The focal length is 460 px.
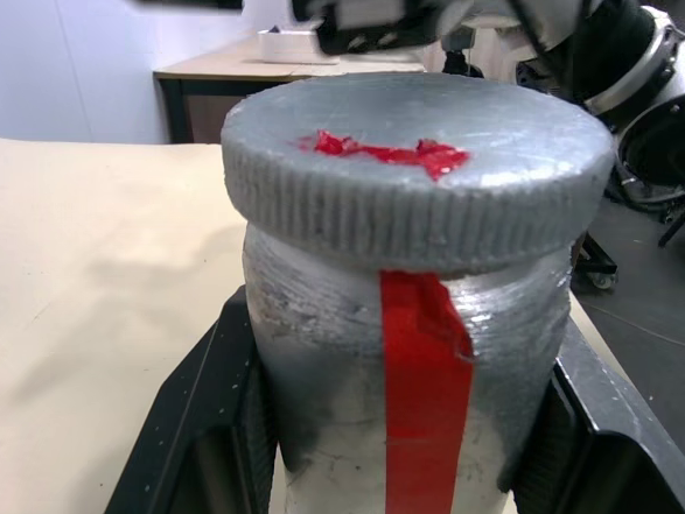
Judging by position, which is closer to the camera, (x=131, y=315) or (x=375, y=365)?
(x=375, y=365)

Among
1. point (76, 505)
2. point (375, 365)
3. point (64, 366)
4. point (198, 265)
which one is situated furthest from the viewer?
point (198, 265)

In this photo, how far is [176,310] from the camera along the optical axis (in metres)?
0.329

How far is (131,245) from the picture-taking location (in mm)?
411

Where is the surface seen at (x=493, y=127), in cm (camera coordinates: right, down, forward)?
(2.0, -1.7, 6.1)

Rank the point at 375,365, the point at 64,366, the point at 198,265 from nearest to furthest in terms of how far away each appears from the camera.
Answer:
the point at 375,365
the point at 64,366
the point at 198,265

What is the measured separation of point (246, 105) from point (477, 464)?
0.060m

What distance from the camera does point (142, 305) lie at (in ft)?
1.096

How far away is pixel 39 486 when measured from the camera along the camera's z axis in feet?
0.700

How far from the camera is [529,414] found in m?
0.062

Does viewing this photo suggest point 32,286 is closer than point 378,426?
No

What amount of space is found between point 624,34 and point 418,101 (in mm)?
247

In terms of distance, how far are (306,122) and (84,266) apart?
1.246 feet

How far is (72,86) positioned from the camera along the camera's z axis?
847 millimetres

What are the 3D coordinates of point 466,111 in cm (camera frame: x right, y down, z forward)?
(1.8, -2.1, 6.5)

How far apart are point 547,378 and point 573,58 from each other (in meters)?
0.245

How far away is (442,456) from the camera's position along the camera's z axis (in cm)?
6.0

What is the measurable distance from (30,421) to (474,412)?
0.271 meters

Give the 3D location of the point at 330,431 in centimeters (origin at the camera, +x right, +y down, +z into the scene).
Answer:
(-0.2, 2.4, 6.2)

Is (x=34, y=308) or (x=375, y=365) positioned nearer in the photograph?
(x=375, y=365)

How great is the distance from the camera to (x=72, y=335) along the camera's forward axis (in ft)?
1.003

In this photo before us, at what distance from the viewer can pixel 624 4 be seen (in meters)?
0.232
